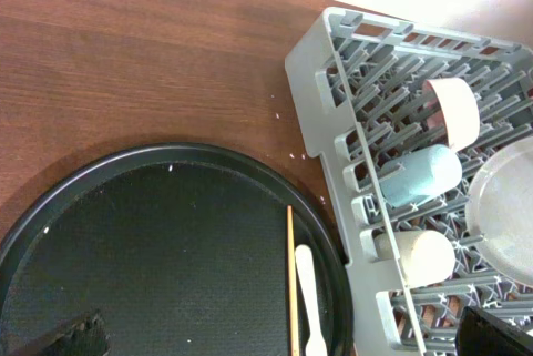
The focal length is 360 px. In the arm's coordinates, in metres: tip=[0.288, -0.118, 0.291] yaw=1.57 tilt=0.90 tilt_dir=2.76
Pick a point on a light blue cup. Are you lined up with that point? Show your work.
Light blue cup: pixel (429, 173)
Where the gripper would land if it went straight down: (154, 331)
Error right in the picture: about 0.286 m
Error up in the picture: about 0.185 m
Picture right, in the arm's axes = (cos(yaw), sin(yaw)) = (cos(1.57), sin(1.57)) = (0.001, 1.000)
Picture up, in the arm's axes = (-sin(yaw), cos(yaw)) = (-1.000, 0.001)
Move = error right * picture right + error up * picture up = 0.286 * (0.001, 1.000) + 0.185 * (-1.000, 0.001) = (-0.185, 0.286) m
Goal = tip + move = (0.288, -0.118) + (-0.185, 0.286) = (0.103, 0.168) m
Distance to move = sqrt((-0.185)^2 + 0.286^2) = 0.341 m
Lined up (within 0.02 m)? 0.341 >= 0.02, so no
